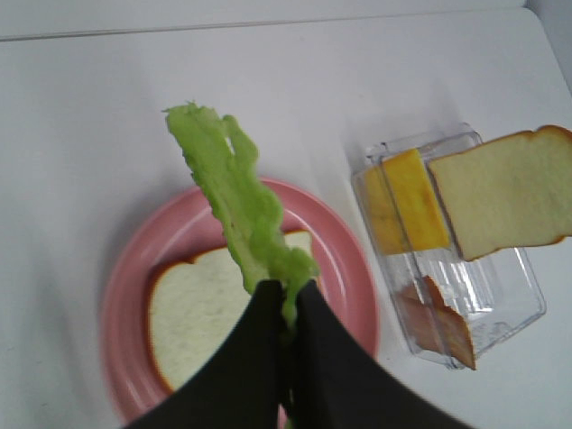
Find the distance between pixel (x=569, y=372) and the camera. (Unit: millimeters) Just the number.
500
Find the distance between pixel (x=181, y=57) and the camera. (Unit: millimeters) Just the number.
365
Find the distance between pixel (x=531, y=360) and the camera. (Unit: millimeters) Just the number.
477
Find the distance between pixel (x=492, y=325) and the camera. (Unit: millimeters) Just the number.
430
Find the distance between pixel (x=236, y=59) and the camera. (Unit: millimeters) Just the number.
388
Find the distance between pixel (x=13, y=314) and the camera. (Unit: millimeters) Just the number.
281
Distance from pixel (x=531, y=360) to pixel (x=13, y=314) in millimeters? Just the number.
477
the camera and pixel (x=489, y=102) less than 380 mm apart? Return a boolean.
false
